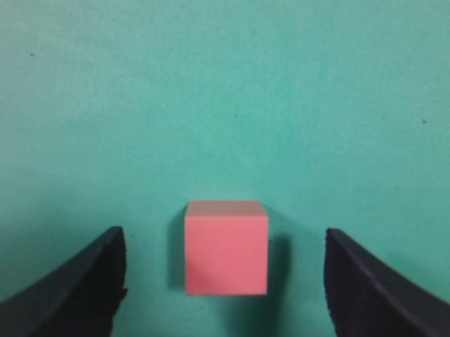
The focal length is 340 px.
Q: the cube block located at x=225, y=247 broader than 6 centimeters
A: No.
